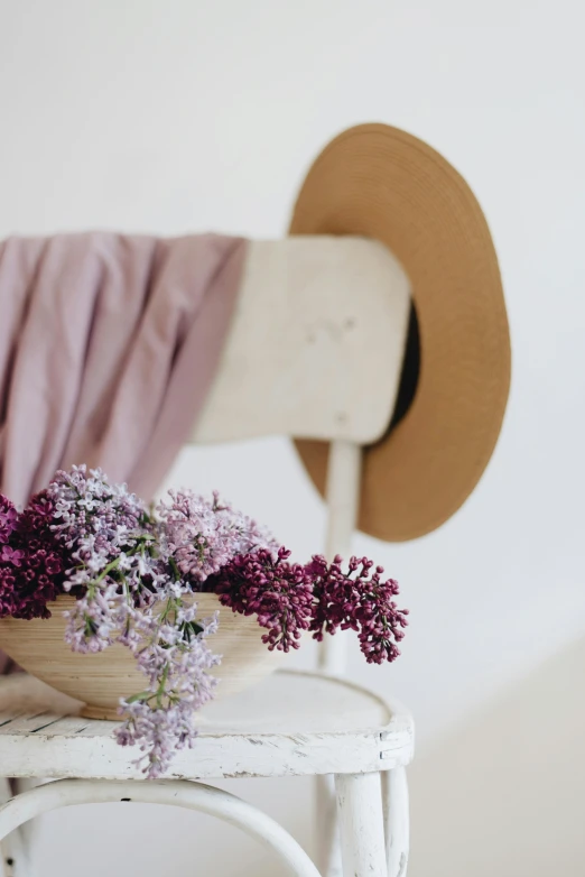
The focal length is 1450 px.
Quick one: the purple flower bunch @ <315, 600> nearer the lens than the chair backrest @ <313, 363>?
Yep
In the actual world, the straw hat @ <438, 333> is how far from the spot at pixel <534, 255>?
About 57 centimetres
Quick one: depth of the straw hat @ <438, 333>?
About 131 centimetres
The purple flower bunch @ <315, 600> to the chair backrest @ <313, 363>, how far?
About 46 centimetres
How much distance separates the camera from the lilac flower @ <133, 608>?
About 91 centimetres
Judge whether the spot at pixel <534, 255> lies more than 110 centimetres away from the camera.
Yep
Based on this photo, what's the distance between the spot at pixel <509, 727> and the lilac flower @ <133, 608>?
About 98 centimetres
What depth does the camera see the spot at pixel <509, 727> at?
About 178 centimetres
